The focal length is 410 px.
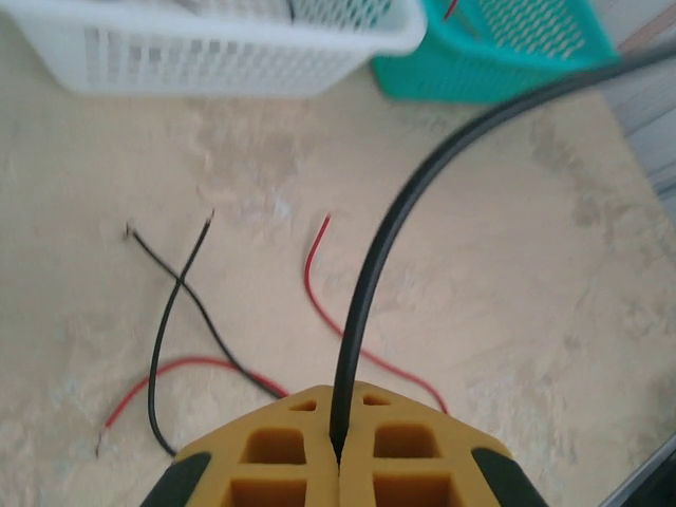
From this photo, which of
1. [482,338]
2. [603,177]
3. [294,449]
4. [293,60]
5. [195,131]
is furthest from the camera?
[603,177]

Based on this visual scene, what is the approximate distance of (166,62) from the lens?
242 mm

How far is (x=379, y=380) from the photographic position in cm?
29.4

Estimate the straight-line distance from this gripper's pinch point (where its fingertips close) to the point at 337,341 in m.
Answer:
0.198

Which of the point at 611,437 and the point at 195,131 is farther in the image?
the point at 611,437

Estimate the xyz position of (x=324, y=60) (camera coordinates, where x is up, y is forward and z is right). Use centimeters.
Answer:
(13.0, 28.1, -0.6)

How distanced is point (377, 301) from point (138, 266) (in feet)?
0.553

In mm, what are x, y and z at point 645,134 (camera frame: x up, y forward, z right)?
(183, 639, 490)

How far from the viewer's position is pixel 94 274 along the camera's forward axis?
23.8 cm

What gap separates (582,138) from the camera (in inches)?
21.46

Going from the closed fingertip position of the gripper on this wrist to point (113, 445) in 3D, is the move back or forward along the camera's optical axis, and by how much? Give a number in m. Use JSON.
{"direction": "forward", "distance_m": 0.120}

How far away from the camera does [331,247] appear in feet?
1.031

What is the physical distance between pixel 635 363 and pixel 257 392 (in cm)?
40.5

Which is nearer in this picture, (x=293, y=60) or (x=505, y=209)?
(x=293, y=60)

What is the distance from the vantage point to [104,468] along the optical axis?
0.685ft

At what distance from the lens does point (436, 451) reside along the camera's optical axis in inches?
2.56

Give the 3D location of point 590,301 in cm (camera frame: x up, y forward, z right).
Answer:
(-5.4, 43.2, 27.2)

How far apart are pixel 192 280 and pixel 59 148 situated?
4.55 inches

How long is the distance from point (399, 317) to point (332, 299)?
0.059m

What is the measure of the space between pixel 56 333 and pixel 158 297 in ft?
0.180

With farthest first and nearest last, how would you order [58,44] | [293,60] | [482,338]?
[482,338] → [293,60] → [58,44]

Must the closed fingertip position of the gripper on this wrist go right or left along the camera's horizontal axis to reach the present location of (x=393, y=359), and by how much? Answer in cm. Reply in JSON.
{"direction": "right", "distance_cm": 4.3}

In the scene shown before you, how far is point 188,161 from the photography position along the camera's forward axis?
11.34 inches

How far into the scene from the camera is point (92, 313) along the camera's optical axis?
9.08 inches

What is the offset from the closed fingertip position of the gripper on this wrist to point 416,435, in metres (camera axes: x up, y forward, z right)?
(0.002, -0.022, 0.014)

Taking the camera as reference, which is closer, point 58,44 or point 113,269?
point 58,44

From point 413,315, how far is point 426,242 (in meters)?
0.069
